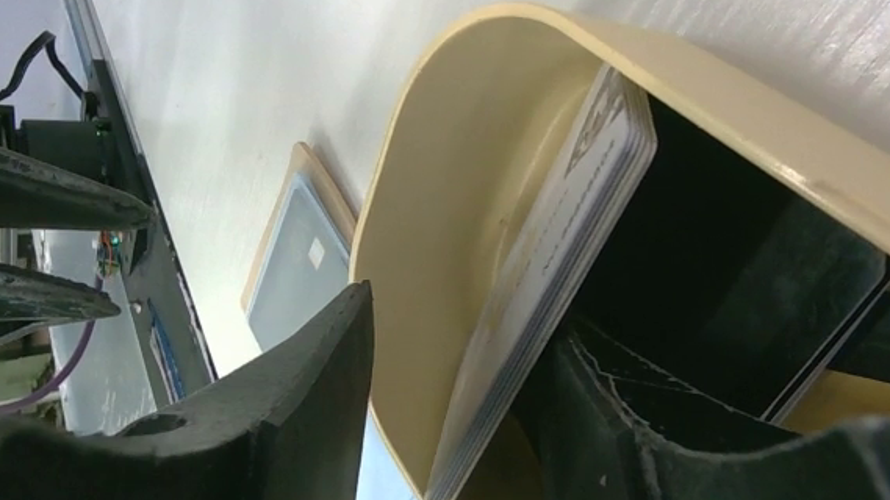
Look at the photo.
- With respect to the gripper, is the tan tray at x=502, y=75 located on the left or on the right?
- Measured against the claw, the tan tray at x=502, y=75 lies right.
- What is the distance between the camera and the tan tray at x=502, y=75, in cm?
- From where the picture was taken, the tan tray at x=502, y=75 is about 13.9 centimetres away.
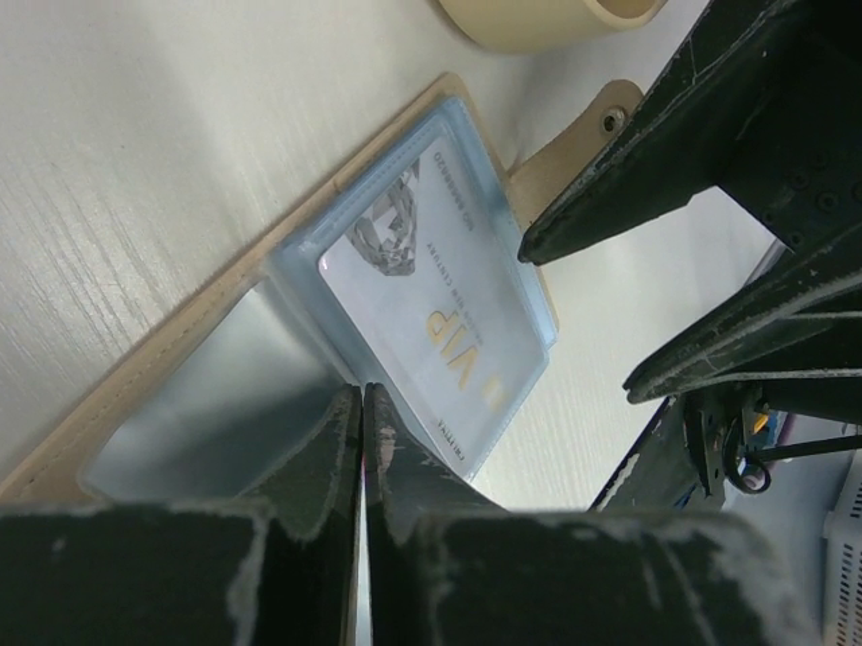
- With respect to the gripper, is the beige card holder at x=41, y=481 located on the left or on the right?
- Measured against the claw, the beige card holder at x=41, y=481 lies left.
- What is the distance between the camera and the beige card holder at x=41, y=481, in cm?
- From where the picture was taken, the beige card holder at x=41, y=481 is about 10.8 centimetres away.
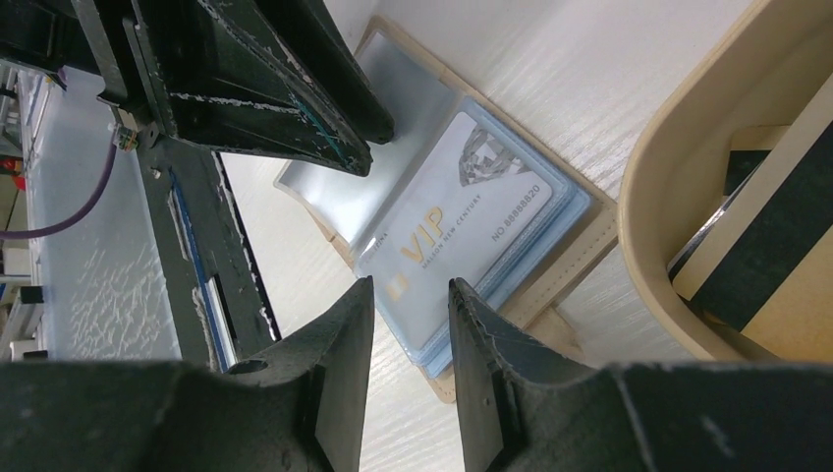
- With respect to the gripper, is the tan tray at x=750, y=88 located on the left or on the right?
- Measured against the claw, the tan tray at x=750, y=88 lies right.
- What is the distance between the camera and the tan tray at x=750, y=88, in cm?
- From where the picture was taken, the tan tray at x=750, y=88 is about 10.9 centimetres away.
